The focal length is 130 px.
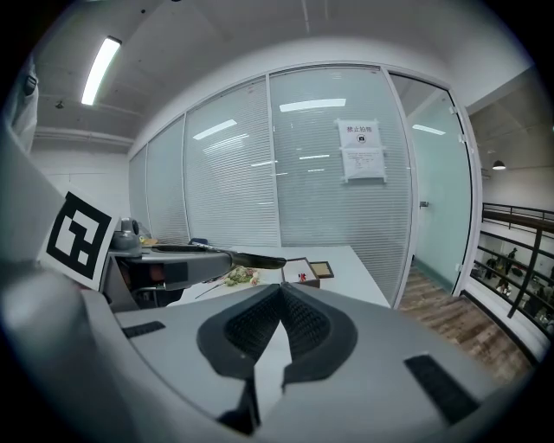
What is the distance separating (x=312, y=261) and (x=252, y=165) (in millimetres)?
891

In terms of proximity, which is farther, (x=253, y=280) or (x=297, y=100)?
(x=297, y=100)

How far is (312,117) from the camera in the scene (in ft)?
2.852

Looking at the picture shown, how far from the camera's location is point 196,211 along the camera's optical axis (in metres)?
1.310

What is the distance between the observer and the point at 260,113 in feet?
3.194

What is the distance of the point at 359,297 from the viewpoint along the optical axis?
408mm

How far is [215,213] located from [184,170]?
71.6 cm

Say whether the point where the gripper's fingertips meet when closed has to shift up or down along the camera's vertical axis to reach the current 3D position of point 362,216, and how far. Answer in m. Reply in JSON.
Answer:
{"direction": "up", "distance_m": 0.100}

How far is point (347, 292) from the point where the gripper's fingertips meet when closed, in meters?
0.496

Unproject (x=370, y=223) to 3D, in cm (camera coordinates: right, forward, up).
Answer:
(69.1, 88.5, -0.5)

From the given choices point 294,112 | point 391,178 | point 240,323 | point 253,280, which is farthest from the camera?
point 294,112

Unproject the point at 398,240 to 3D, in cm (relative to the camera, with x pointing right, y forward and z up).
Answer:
(95.9, 83.9, -14.4)

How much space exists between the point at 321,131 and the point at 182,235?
1896mm

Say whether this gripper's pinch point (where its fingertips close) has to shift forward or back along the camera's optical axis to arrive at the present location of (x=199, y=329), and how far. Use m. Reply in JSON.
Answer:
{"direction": "back", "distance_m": 0.059}

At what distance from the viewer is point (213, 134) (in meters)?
1.137

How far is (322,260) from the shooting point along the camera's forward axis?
0.768 m

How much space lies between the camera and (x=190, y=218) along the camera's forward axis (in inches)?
53.63

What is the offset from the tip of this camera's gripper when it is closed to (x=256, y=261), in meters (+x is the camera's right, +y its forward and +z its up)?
(-0.023, 0.063, 0.002)

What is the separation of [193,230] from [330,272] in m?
1.463

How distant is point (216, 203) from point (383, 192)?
1448 mm

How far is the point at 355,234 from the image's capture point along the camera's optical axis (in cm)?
92.5

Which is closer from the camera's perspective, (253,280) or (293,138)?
(253,280)

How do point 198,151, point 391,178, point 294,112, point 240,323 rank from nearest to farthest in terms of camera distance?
point 240,323 < point 391,178 < point 294,112 < point 198,151

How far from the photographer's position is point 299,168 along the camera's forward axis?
0.962 m

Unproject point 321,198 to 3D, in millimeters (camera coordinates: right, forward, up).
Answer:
(319, 953, 183)

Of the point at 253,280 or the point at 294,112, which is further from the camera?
the point at 294,112

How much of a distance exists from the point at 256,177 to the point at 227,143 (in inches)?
19.48
